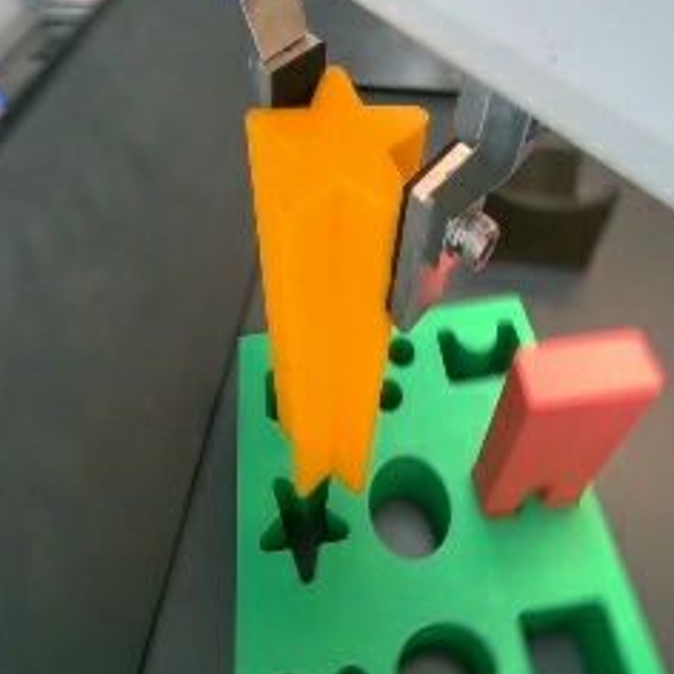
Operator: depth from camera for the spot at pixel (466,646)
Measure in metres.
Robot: 0.276 m
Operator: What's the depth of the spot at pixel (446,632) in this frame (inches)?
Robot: 10.7 in
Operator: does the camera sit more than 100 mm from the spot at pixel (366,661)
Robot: Yes
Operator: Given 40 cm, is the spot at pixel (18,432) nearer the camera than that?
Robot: Yes
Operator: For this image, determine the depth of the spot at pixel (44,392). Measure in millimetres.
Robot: 285 mm
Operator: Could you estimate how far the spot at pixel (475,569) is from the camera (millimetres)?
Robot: 274 mm
